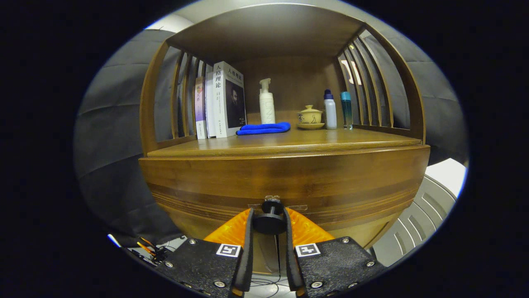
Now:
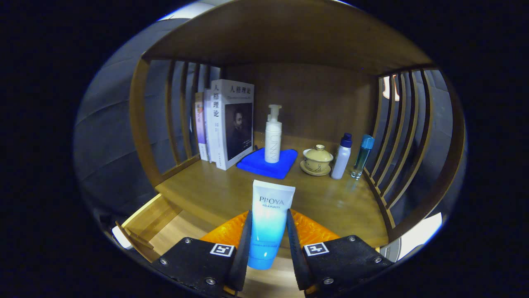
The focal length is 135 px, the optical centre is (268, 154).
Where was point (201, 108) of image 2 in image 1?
[202, 88]
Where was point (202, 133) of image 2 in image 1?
[201, 110]
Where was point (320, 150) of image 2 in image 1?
[309, 108]
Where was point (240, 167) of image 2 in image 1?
[240, 133]
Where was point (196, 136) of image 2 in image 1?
[194, 116]
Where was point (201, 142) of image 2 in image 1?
[198, 120]
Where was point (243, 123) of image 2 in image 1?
[238, 101]
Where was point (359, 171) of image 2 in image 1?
[349, 124]
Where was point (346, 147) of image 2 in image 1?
[330, 99]
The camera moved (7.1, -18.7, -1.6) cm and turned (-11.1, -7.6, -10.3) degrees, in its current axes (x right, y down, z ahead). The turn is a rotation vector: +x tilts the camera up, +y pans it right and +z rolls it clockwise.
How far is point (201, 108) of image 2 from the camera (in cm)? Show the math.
Match in image 1: (202, 88)
Lens distortion: too large to triangulate
Depth ≈ 32.5 cm
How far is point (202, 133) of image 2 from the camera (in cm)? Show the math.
Match in image 1: (201, 110)
Lens distortion: too large to triangulate
Depth ≈ 36.2 cm
